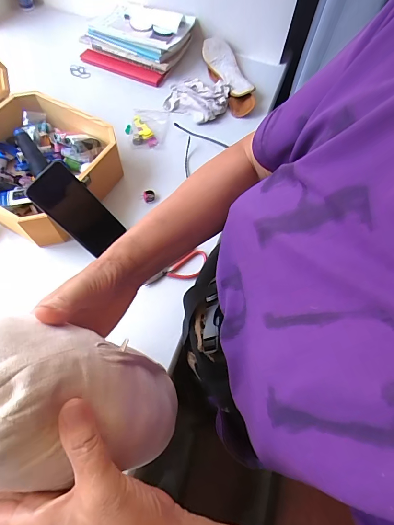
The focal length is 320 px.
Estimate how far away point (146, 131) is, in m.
0.682
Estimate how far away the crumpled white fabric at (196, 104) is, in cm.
72.7
